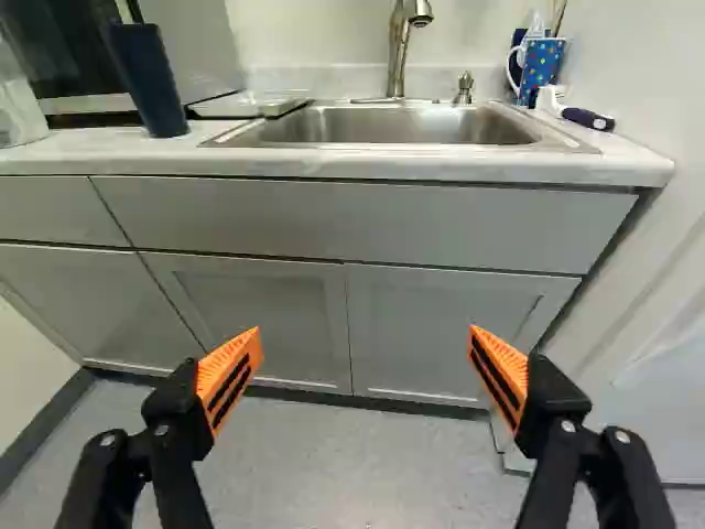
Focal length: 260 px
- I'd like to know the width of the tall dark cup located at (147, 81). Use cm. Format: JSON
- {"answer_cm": 7.6}
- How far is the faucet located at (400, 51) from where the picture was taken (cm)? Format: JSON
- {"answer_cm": 61.2}
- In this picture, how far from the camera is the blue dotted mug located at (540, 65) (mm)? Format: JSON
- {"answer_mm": 583}
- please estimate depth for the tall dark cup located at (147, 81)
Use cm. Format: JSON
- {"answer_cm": 40.2}
